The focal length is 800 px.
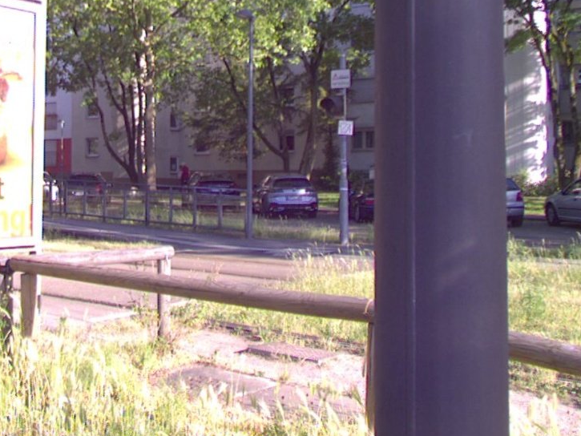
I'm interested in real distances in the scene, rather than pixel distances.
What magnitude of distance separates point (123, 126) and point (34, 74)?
148 feet

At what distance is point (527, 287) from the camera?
32.4 ft

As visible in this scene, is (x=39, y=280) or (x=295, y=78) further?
(x=295, y=78)

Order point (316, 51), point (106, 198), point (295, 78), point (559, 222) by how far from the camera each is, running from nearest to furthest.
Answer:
1. point (106, 198)
2. point (559, 222)
3. point (316, 51)
4. point (295, 78)

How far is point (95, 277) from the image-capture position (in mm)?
10576

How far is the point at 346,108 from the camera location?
4774 centimetres

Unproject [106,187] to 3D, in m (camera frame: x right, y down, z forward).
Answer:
(-4.44, -0.69, 18.94)

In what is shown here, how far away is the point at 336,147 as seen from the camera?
4809 centimetres

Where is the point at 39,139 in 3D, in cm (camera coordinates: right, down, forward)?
(-194, -58, 597)

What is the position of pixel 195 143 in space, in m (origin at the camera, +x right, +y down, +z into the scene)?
(-5.56, -4.24, 46.24)

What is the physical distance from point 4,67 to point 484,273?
752 centimetres

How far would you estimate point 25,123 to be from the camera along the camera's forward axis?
232 inches

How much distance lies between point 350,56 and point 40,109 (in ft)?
122

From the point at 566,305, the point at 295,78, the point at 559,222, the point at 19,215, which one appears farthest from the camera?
the point at 295,78

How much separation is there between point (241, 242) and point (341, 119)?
32615mm

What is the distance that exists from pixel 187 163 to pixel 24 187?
47.4m

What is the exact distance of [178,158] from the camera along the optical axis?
2090 inches

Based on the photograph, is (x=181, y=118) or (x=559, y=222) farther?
(x=181, y=118)

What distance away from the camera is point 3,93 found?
5.65m

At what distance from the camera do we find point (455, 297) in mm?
8845

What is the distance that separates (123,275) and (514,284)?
16.1ft

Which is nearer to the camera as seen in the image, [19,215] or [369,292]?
[19,215]

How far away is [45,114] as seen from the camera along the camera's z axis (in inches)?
237
